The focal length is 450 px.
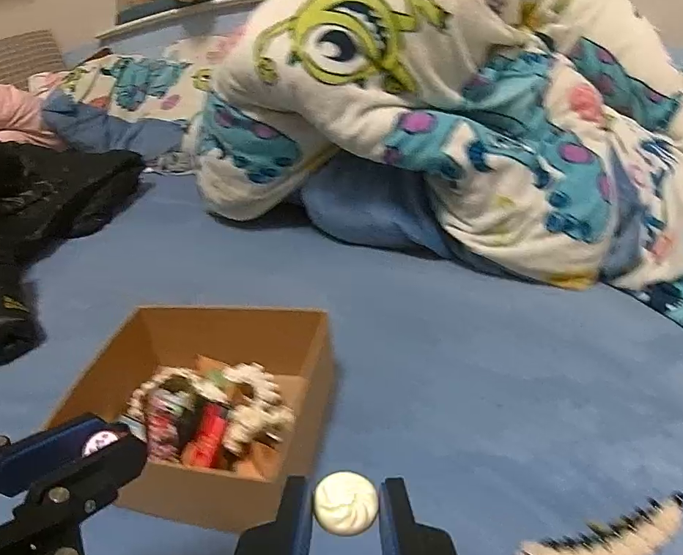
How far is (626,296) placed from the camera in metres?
0.537

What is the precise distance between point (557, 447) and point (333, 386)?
211 millimetres

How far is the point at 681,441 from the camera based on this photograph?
313 mm

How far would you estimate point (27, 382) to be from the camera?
44.0 centimetres

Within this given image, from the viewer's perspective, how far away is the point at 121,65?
116.6cm

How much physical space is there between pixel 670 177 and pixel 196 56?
126.5 centimetres

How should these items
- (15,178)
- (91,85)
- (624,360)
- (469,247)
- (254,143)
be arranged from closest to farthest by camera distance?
(624,360) → (469,247) → (254,143) → (15,178) → (91,85)

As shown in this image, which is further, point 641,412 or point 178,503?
point 641,412

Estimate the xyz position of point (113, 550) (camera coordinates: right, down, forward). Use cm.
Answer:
(-17.7, 19.8, 26.3)

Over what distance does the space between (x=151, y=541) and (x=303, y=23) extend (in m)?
0.554

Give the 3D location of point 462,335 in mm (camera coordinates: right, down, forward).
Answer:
(131, 60, 473)

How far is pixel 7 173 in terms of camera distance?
0.798 m

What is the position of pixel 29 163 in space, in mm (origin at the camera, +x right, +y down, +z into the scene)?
(-743, -319, 884)

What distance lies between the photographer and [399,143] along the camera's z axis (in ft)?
1.695

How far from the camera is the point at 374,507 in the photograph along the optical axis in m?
0.110

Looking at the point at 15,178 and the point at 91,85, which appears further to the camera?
the point at 91,85

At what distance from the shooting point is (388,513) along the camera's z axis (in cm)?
9.9

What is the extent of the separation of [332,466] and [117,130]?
1.199 meters

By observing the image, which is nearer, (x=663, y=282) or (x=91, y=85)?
(x=663, y=282)

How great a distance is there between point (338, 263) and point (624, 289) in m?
0.408

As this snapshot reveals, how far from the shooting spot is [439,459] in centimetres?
33.1

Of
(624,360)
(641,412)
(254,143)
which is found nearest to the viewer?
(641,412)

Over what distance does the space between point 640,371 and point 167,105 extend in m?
1.208
